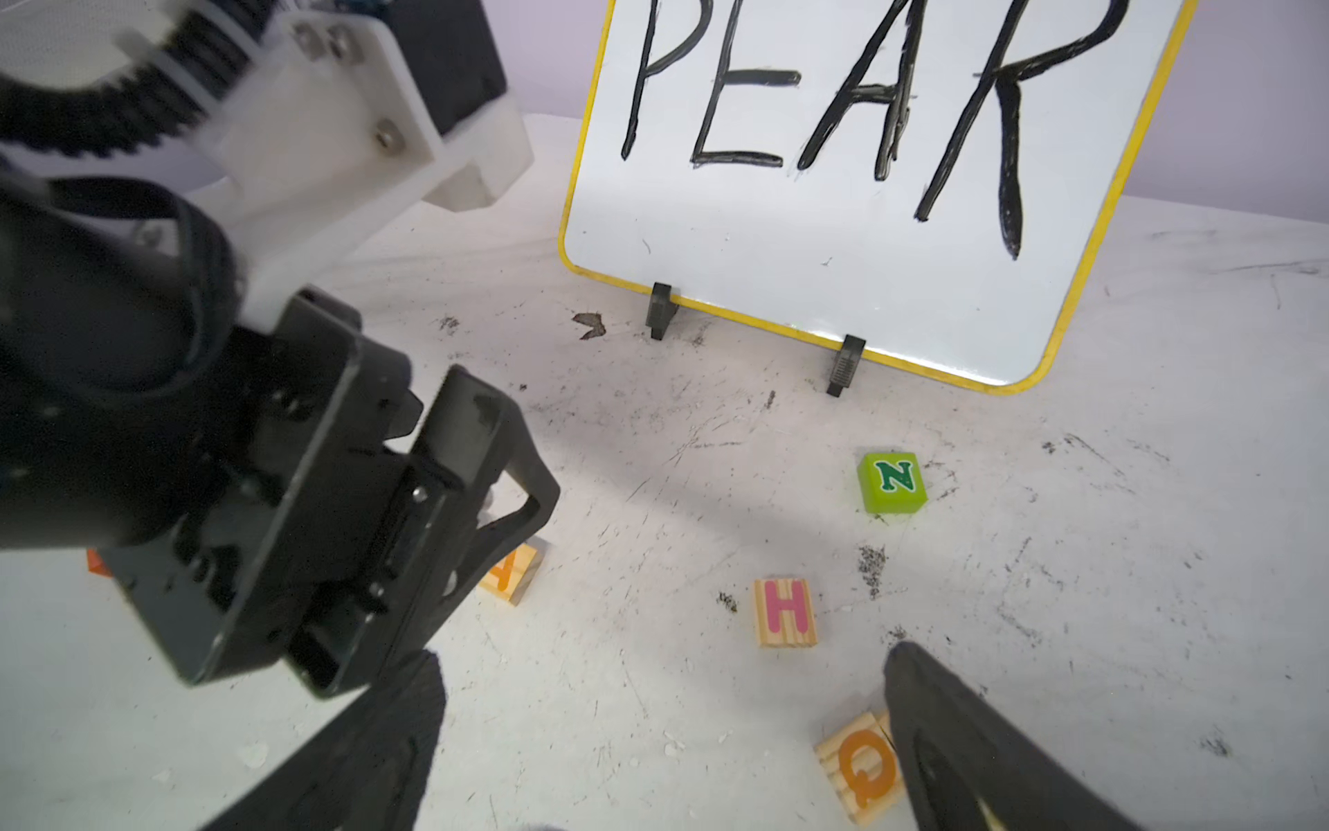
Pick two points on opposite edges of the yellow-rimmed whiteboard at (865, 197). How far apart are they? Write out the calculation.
Real size ≈ 35.6 cm
Edge pixels: (567, 197), (1118, 197)
Size in pixels = 1118 - 567 = 551 px
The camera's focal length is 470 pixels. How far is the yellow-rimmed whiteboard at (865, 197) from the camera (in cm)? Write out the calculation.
Distance from the camera = focal length * real size / size in pixels = 470 * 35.6 / 551 = 30.4 cm
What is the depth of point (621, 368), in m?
0.355
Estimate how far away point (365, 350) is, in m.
0.089
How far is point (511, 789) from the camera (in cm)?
22.5
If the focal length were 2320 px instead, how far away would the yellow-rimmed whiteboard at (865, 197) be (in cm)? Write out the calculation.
Distance from the camera = focal length * real size / size in pixels = 2320 * 35.6 / 551 = 149.9 cm
